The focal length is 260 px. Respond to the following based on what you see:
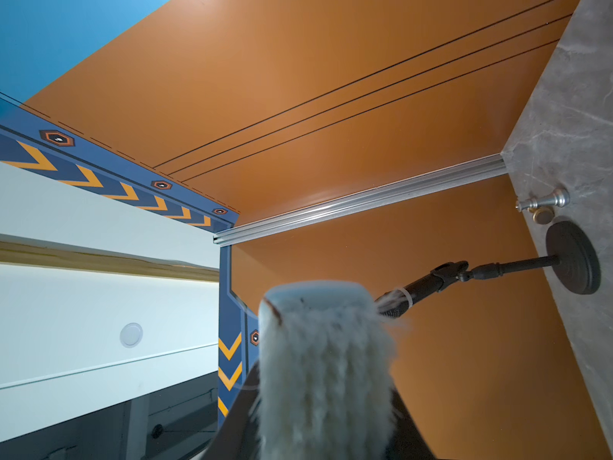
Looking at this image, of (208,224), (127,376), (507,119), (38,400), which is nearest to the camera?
(507,119)

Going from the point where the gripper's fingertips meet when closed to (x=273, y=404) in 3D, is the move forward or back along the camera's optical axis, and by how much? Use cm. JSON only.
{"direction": "back", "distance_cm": 3.0}

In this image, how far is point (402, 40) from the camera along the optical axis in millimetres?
344

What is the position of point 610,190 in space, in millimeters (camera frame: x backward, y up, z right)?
(-309, 47, 390)

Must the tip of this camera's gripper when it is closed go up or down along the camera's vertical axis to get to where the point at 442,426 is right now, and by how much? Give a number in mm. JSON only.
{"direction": "down", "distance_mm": 385}

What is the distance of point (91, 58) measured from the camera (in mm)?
335

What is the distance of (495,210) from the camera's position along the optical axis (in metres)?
0.645

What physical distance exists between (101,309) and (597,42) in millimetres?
1971

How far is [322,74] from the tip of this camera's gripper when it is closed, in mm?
394

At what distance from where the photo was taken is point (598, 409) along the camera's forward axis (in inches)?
17.57

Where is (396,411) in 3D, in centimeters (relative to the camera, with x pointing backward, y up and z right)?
(-6.8, -4.5, 2.4)

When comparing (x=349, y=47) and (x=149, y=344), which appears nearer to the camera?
(x=349, y=47)

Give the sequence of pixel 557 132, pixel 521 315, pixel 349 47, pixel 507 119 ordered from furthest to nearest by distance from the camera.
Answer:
pixel 521 315 > pixel 507 119 > pixel 557 132 > pixel 349 47

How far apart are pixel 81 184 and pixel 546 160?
93.5 cm

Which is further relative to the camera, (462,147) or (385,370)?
(462,147)

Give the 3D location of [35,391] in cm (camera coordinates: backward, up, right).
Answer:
(-119.2, -65.4, -116.9)

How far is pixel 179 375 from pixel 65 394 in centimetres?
65.5

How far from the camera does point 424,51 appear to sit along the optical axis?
361mm

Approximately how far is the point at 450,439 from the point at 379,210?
553mm

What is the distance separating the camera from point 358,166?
0.635 meters

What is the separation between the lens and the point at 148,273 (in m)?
1.748

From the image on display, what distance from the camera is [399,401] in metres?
0.072

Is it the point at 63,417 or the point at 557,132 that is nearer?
the point at 557,132

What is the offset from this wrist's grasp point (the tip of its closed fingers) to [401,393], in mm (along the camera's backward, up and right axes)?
(-555, -339, 237)

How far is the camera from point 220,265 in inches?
38.35

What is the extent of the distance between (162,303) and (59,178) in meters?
1.435

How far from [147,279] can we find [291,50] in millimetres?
1797
